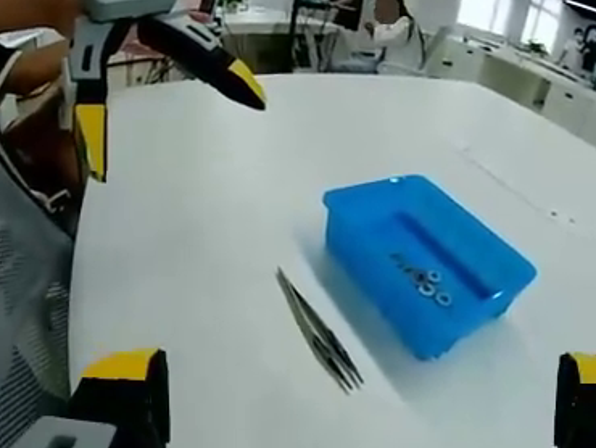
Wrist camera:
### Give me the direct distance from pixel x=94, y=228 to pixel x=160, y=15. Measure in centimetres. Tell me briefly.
Measured point to point, pixel x=94, y=228 and pixel x=160, y=15 are 22.1 cm apart.

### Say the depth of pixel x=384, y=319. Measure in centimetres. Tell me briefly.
From the viewpoint of this photo, pixel x=384, y=319 is 26.1 cm away.

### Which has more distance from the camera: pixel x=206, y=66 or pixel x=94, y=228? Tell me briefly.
Of the two, pixel x=94, y=228 and pixel x=206, y=66, the farther is pixel x=94, y=228.

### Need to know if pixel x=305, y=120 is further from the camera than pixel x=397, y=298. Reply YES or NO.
YES

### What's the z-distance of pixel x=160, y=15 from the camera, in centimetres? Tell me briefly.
Looking through the camera, pixel x=160, y=15 is about 22.7 cm away.

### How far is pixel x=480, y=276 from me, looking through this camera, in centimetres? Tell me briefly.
The depth of pixel x=480, y=276 is 28.7 cm.

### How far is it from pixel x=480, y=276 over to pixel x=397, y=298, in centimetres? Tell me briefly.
The vector from pixel x=480, y=276 to pixel x=397, y=298 has a length of 11.1 cm.

